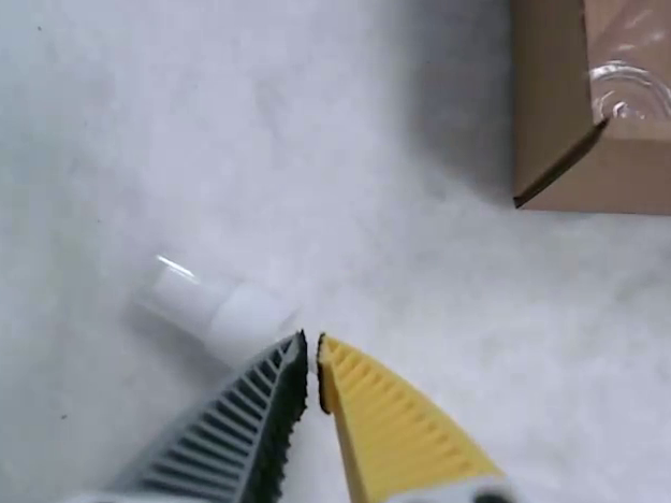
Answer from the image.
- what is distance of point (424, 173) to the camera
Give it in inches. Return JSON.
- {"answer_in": 6.2}
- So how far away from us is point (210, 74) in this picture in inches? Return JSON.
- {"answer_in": 6.7}
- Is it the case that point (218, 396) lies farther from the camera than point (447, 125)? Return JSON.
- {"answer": false}
